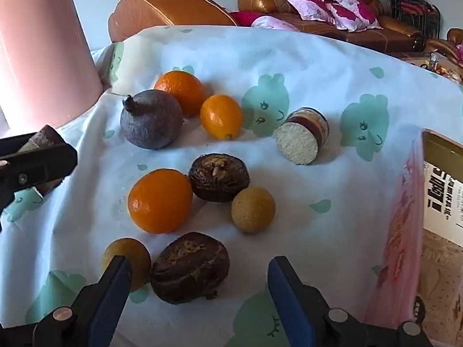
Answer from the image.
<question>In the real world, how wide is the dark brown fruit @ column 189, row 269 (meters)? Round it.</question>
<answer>approximately 0.03m</answer>
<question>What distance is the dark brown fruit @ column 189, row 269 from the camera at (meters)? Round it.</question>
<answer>approximately 0.11m</answer>
